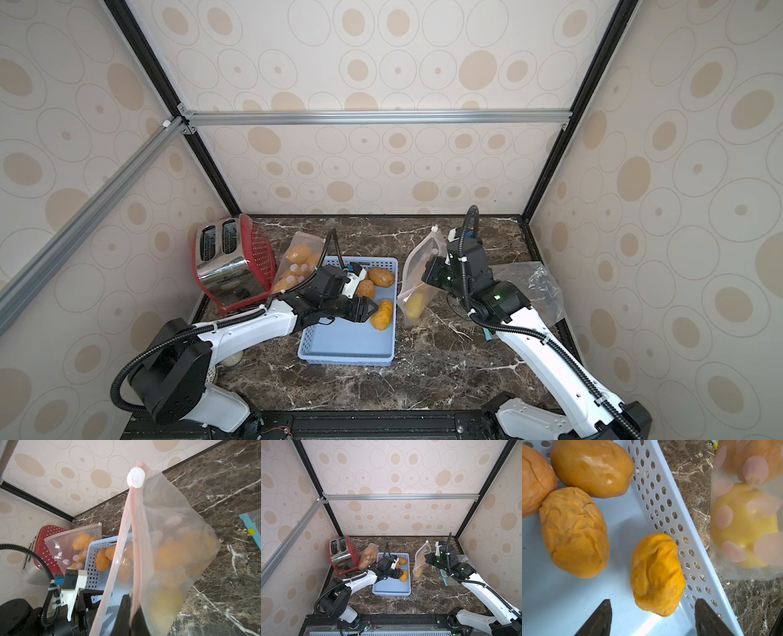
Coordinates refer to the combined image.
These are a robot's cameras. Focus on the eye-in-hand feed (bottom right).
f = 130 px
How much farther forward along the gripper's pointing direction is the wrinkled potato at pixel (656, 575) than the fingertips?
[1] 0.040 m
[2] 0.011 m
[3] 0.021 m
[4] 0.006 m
1

